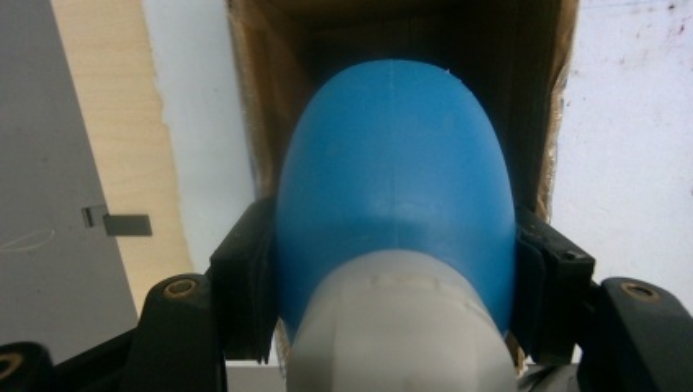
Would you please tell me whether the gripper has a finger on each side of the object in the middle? Yes, there is a gripper finger on both the left and the right of it.
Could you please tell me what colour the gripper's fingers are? Mostly black
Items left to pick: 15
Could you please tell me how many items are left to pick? 15 items
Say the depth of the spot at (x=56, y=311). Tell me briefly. Estimated at 43.9 inches.
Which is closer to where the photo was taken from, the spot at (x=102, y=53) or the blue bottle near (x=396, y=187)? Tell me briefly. The blue bottle near (x=396, y=187), I think.
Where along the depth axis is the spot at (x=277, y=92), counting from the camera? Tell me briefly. 5.5 inches from the camera.
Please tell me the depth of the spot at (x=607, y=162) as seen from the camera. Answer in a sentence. The camera is 10.7 inches from the spot at (x=607, y=162).
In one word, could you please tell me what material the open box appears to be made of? Cardboard
